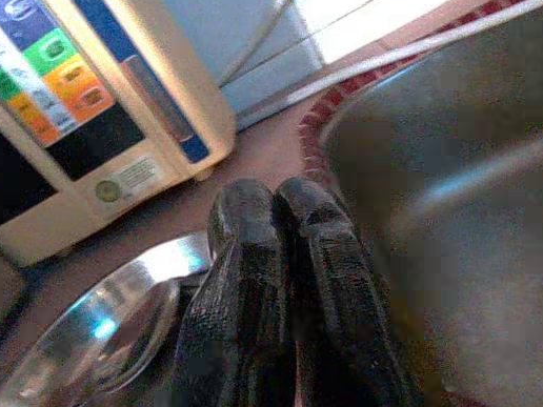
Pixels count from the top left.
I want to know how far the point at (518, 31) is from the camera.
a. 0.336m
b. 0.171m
a. 0.336m

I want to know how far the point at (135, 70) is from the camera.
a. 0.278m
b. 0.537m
a. 0.278m

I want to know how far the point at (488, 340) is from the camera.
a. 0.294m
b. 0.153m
a. 0.294m

